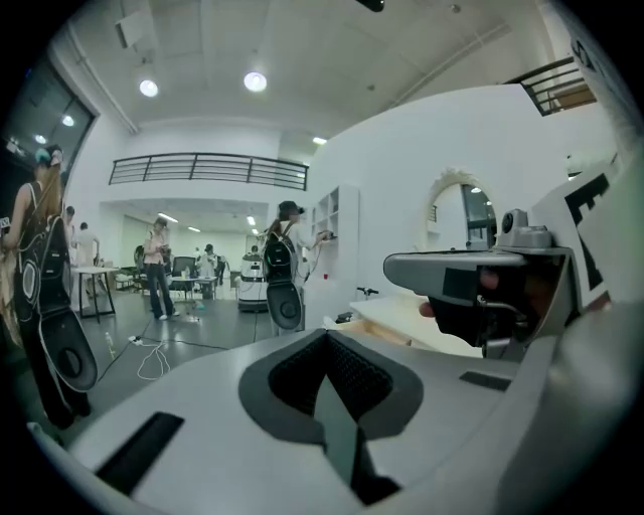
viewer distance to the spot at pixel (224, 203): 3.3 m
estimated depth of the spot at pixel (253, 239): 4.4 m
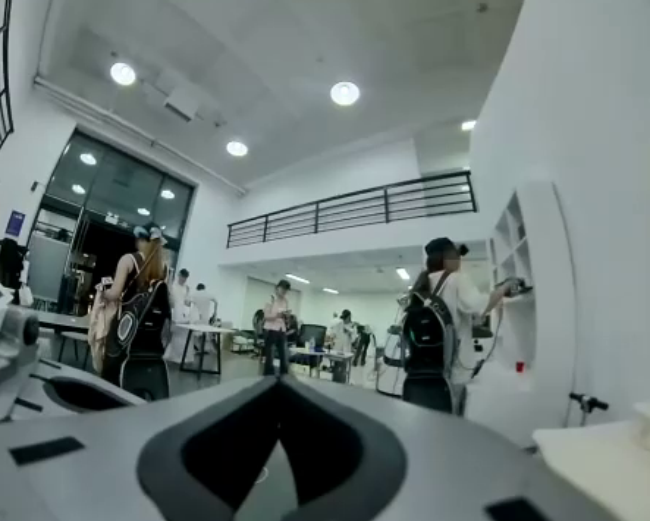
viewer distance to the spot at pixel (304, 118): 4.1 m
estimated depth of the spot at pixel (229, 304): 5.5 m
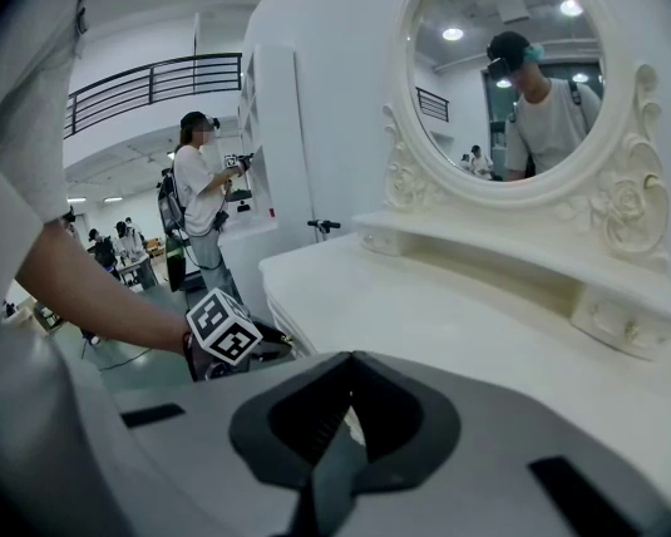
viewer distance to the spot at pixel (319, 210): 1.1 m
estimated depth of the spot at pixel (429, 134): 0.4 m
